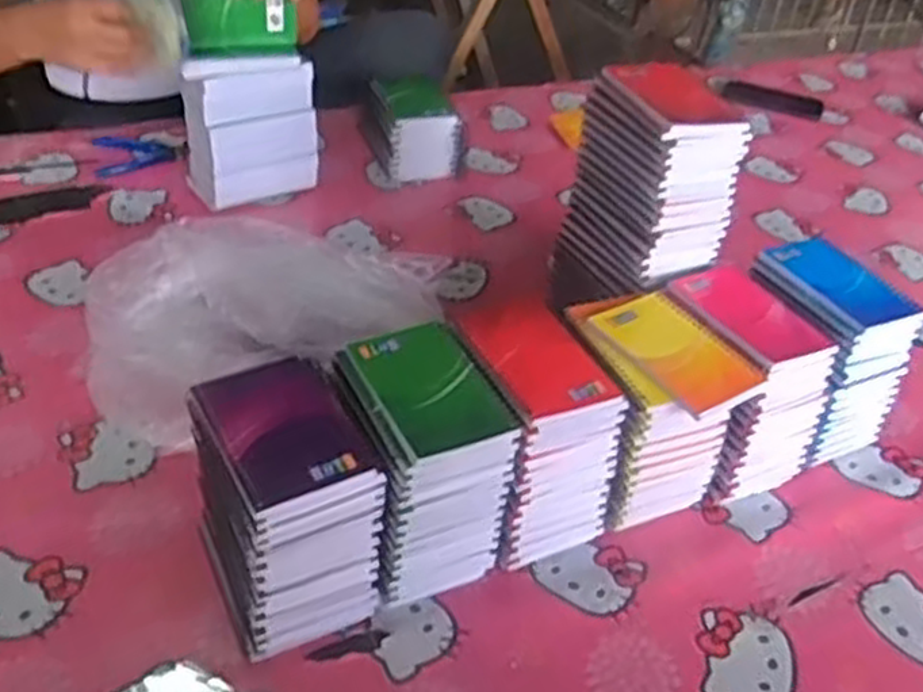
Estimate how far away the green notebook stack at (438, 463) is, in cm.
71.5
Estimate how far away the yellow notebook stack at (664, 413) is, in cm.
80.6
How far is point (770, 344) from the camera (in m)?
0.792
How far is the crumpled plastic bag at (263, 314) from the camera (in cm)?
88.1
